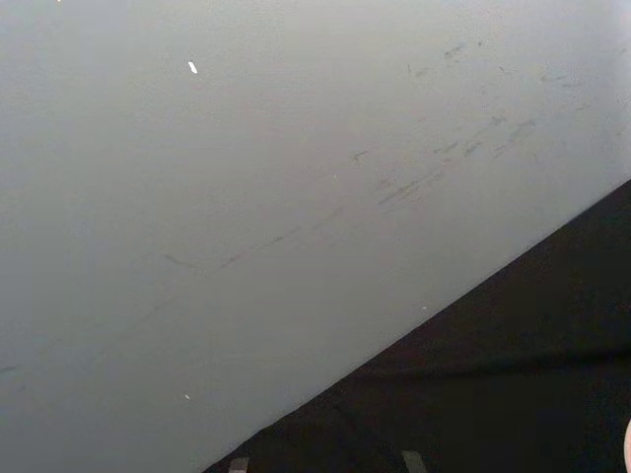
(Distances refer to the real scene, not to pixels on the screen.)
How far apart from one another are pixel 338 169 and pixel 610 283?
0.332 meters

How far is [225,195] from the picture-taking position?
37.4cm

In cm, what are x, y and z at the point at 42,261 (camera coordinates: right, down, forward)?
(-23.9, 2.7, 33.5)

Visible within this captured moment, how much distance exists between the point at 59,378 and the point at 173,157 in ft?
0.770

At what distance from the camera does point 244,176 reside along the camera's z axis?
37.7cm

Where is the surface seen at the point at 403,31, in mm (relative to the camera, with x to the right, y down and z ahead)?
(89, -205, 396)

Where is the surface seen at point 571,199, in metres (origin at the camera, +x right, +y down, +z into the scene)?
(0.347, -0.042, 0.525)

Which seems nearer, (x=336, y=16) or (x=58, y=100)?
(x=58, y=100)

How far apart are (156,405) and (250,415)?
0.103m

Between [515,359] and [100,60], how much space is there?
466 mm

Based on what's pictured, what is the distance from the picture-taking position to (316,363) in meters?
0.450

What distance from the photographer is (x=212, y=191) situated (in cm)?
36.9

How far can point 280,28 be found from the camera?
0.356 m

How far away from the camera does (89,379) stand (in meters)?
0.371

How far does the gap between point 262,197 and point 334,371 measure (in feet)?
0.742

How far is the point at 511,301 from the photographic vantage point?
0.443 metres

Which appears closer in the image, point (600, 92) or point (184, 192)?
point (184, 192)

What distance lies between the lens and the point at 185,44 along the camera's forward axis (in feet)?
1.094

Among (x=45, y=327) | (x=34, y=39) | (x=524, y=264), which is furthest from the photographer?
(x=524, y=264)

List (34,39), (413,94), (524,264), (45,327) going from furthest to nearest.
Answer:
(524,264) → (413,94) → (45,327) → (34,39)

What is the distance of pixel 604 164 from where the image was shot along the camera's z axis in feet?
1.737

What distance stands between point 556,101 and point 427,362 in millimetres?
360

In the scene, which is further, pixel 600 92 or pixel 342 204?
pixel 600 92
